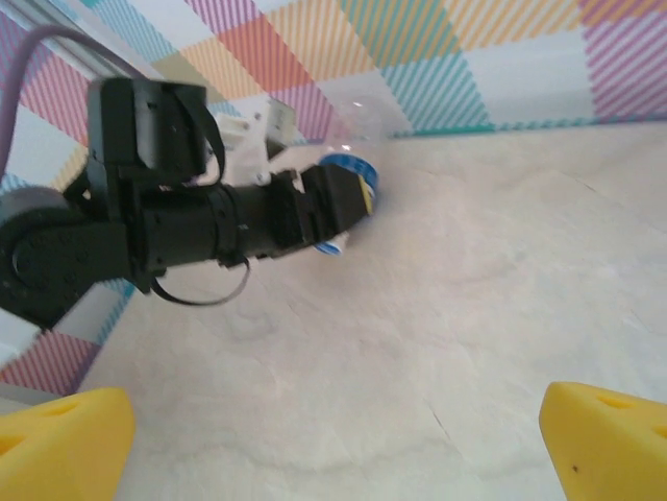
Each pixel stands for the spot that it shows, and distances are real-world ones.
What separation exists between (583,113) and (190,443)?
47.6cm

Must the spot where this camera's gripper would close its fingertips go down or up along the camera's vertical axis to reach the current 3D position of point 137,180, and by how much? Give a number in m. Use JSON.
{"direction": "up", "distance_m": 0.078}

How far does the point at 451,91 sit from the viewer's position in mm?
382

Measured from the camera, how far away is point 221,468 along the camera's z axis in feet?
1.233

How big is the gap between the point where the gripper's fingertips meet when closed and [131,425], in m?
0.047

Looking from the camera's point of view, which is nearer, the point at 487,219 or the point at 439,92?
the point at 487,219

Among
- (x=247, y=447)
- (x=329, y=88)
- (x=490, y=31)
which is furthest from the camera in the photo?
(x=329, y=88)

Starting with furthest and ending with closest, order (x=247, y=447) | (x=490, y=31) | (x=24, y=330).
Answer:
(x=247, y=447), (x=490, y=31), (x=24, y=330)

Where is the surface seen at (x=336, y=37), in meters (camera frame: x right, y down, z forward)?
(0.007, -0.202, 0.383)

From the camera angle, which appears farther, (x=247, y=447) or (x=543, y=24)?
(x=247, y=447)

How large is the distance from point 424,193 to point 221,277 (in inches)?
10.77

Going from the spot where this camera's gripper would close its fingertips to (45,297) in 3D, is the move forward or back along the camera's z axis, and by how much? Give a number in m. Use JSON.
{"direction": "forward", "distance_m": 0.127}

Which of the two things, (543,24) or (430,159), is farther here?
(430,159)

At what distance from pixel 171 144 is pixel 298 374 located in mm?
230

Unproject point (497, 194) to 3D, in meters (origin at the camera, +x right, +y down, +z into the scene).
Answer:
(0.144, -0.049, 0.347)

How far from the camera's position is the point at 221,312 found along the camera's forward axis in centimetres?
48.4

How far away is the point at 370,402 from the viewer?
324 mm

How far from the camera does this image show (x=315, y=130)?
0.544 m

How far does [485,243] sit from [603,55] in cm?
15.6

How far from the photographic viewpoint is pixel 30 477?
6.3 centimetres

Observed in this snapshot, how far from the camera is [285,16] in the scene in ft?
1.272

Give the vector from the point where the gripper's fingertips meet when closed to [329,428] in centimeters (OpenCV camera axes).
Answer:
(0.0, 10.9, 24.0)

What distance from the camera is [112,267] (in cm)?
24.1

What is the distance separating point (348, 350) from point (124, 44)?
51.4 cm

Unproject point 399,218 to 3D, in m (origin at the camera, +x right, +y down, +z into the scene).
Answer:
(0.069, -0.032, 0.396)

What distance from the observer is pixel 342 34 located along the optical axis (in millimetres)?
378

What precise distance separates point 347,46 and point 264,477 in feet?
1.299
